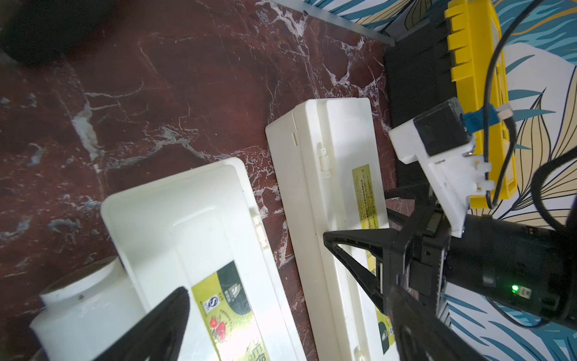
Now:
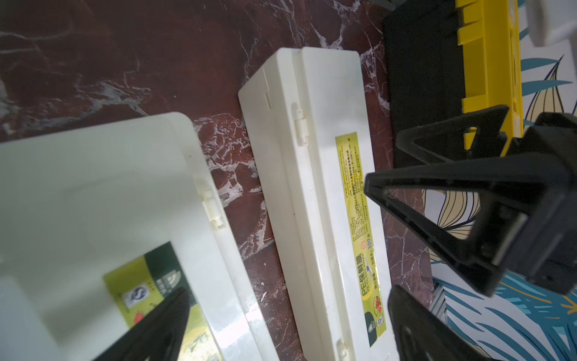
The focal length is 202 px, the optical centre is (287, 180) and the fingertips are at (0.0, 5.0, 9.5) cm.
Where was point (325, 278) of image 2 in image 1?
[344, 292]
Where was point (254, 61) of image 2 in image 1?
[277, 100]
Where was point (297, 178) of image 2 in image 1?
[321, 204]
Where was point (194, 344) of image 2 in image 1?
[249, 345]
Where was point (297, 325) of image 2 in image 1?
[314, 335]
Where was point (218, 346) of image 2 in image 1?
[265, 347]
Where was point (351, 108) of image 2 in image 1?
[365, 145]
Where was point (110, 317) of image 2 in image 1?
[195, 320]
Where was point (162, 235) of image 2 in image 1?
[228, 256]
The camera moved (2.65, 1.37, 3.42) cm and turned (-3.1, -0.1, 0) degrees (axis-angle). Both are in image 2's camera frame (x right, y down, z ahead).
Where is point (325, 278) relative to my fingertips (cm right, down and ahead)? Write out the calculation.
In image 1: (344, 292)
Lens distortion: small
Corrected for the turn = (344, 292) rotated by (3.1, 0.1, 0) degrees = (343, 278)
Shift in x = 343 - 325 = 18 px
Pixels from centre = 343 - 287 = 56 px
Depth = (focal length * move right - pixels from centre * move ahead) / shift = (202 * 2.65 - 56 * 3.42) / 18 = (535.3 - 191.52) / 18 = 343.78 / 18 = 19.1 cm
Right of the camera: about 3.6 cm
Down from the camera: about 8.7 cm
Offset = (right, down, depth) - fingertips = (3.6, 8.7, 19.1) - (0.0, 5.0, 9.5) = (3.6, 3.7, 9.6) cm
Between the fingers? no
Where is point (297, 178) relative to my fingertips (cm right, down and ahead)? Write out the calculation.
In image 1: (321, 204)
Lens distortion: small
Corrected for the turn = (321, 204) rotated by (3.1, 0.1, 0) degrees = (321, 193)
Shift in x = 321 - 297 = 24 px
Pixels from centre = 321 - 287 = 34 px
Depth = (focal length * move right - pixels from centre * move ahead) / shift = (202 * 2.65 - 34 * 3.42) / 24 = (535.3 - 116.28) / 24 = 419.02 / 24 = 17.5 cm
Right of the camera = (x - centre x) * depth / focal length = (297 - 287) * 17.5 / 202 = 0.9 cm
Down from the camera = (y - centre y) * depth / focal length = (178 - 180) * 17.5 / 202 = -0.2 cm
Offset = (right, down, depth) - fingertips = (0.9, -0.2, 17.5) - (0.0, 5.0, 9.5) = (0.9, -5.2, 8.0) cm
Between the fingers? no
